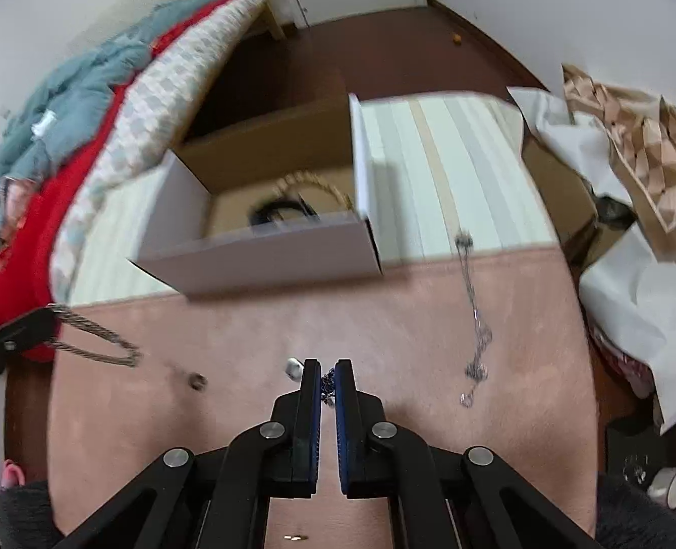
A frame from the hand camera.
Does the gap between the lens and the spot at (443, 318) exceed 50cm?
No
